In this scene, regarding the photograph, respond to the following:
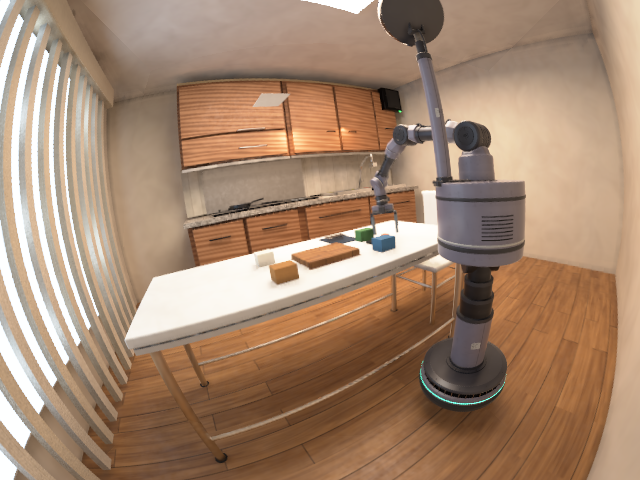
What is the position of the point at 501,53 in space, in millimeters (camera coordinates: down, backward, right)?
(-2367, -1939, 2304)

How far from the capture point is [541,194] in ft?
6.991

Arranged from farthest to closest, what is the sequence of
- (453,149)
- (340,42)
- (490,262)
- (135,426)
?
(453,149) > (340,42) > (135,426) > (490,262)

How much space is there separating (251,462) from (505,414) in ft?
3.909

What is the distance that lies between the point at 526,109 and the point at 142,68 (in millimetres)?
4364

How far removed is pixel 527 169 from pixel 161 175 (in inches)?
178.89

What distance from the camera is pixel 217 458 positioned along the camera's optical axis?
74.7 cm

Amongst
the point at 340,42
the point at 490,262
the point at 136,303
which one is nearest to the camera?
the point at 490,262

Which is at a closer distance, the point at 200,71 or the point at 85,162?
the point at 85,162

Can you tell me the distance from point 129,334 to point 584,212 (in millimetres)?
3743

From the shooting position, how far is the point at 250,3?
1307mm

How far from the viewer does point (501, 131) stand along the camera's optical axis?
7.847ft

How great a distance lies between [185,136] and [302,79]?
6.231 feet

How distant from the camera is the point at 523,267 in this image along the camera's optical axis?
2200 mm

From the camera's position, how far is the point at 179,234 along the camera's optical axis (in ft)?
9.398

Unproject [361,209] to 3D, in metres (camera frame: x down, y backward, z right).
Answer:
(-0.401, -3.242, 0.545)

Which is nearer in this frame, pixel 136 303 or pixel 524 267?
pixel 524 267

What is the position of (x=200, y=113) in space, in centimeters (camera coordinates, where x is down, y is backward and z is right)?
(-140.9, -232.3, -133.1)

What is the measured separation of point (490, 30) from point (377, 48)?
1.379 metres

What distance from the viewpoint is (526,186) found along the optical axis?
2.293m

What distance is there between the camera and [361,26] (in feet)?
6.028

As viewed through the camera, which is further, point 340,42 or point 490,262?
point 340,42

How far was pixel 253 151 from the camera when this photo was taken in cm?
269.0
